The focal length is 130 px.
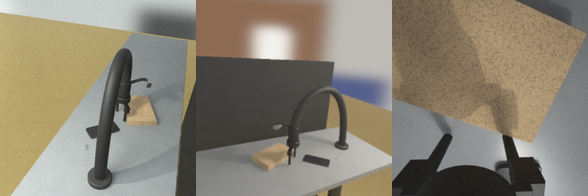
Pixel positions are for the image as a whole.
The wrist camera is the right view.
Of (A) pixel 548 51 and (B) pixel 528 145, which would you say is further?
(B) pixel 528 145

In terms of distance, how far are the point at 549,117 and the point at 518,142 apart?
6.0 cm

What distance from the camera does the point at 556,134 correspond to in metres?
0.19

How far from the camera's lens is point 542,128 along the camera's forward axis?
0.623 feet

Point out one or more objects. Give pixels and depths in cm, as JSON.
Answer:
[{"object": "box", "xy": [469, 59], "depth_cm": 13.8}]

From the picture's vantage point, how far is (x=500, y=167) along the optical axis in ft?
0.65

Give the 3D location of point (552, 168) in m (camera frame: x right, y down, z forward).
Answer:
(0.101, 0.113, 0.207)

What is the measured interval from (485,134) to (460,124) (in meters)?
0.04

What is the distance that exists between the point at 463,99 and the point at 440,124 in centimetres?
6.6

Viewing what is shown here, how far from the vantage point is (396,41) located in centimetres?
13.3

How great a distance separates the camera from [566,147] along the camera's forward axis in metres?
0.20

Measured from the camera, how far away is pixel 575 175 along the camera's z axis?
0.695ft

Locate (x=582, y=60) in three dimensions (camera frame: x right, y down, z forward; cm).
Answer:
(12.0, -4.9, 16.6)

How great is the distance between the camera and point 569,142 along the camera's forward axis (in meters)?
0.20

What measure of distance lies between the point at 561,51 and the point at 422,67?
14.8 centimetres

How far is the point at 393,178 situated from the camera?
0.21 metres

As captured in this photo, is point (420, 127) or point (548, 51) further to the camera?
point (420, 127)

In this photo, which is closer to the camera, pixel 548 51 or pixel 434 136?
pixel 548 51
